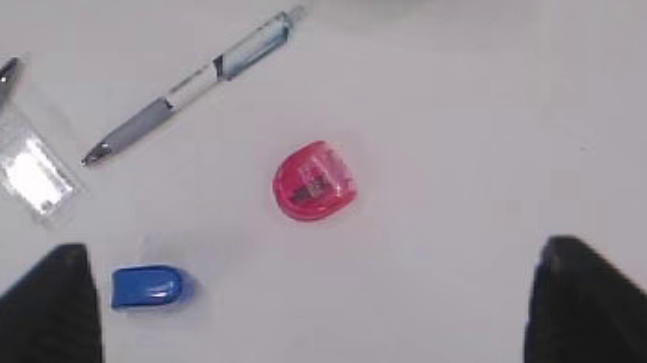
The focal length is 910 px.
the red pencil sharpener forward offset from the jaw tips along the gripper's axis	31.3 cm.
L/R of the red pencil sharpener w.r.t. gripper	Right.
